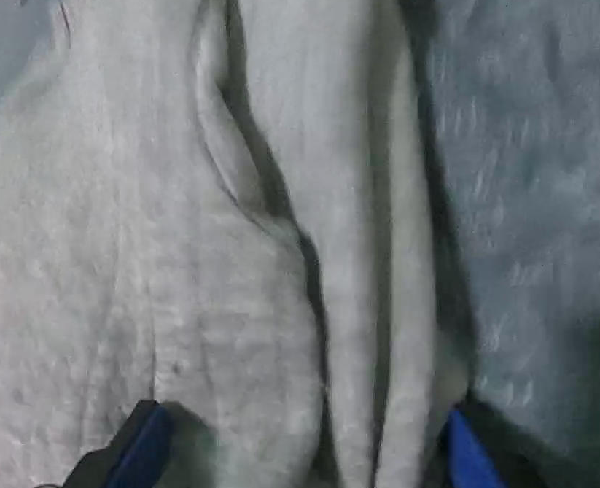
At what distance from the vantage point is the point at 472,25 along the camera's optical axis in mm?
146

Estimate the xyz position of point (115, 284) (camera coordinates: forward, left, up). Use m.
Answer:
(0.142, 0.062, -0.013)

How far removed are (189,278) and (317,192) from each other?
0.136ft

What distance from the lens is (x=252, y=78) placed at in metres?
0.147

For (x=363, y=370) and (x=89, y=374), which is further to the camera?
(x=89, y=374)

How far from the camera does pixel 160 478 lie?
10.6 cm

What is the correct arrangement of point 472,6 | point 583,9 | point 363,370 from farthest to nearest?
1. point 472,6
2. point 583,9
3. point 363,370

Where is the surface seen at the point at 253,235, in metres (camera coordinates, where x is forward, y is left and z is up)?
(0.116, 0.012, 0.002)

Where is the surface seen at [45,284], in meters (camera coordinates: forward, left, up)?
(0.157, 0.101, -0.014)

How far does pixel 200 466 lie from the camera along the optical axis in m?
0.102

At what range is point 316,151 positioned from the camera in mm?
120

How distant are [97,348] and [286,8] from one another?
134 millimetres

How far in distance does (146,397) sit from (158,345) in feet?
0.060

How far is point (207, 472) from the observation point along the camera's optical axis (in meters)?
0.101

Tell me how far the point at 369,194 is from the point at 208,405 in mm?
68

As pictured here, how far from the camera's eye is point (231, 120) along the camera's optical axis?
0.133 metres

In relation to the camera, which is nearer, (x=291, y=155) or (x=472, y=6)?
(x=291, y=155)

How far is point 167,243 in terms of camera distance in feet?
0.420

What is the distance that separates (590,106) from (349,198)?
8.6 cm

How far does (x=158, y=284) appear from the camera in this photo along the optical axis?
0.407 ft

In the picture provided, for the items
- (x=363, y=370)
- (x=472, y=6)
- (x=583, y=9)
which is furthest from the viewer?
(x=472, y=6)

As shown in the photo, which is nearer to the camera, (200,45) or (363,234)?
(363,234)

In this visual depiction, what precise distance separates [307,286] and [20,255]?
0.138 meters
